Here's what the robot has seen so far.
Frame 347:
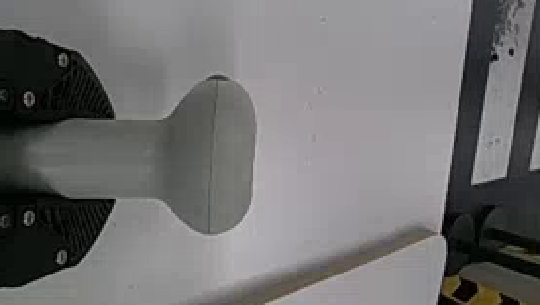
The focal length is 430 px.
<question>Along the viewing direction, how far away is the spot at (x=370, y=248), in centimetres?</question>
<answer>41 centimetres</answer>
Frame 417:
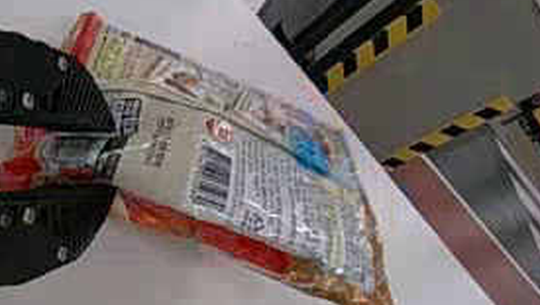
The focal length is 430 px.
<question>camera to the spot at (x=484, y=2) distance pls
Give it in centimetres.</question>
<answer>193 centimetres</answer>
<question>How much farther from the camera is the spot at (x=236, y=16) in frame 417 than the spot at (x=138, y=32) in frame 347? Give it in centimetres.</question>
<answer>28 centimetres</answer>
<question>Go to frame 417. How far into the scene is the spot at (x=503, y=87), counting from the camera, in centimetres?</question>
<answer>212 centimetres</answer>
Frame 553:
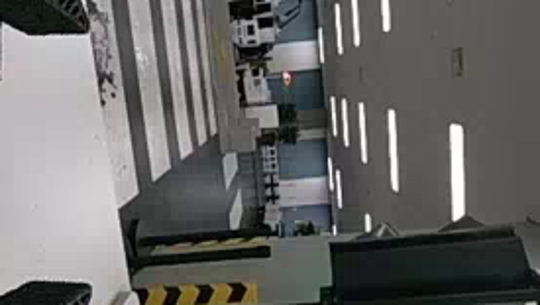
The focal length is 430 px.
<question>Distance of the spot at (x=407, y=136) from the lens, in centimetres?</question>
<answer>581 centimetres</answer>
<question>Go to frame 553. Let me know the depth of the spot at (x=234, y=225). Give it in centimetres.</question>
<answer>774 centimetres</answer>
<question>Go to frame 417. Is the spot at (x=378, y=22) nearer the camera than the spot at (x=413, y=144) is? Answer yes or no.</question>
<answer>yes</answer>
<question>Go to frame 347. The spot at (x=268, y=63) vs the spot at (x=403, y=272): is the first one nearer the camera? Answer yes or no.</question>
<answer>yes</answer>
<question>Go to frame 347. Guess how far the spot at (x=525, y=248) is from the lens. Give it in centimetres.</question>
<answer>244 centimetres</answer>
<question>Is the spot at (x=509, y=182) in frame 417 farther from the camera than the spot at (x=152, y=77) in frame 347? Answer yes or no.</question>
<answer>yes</answer>
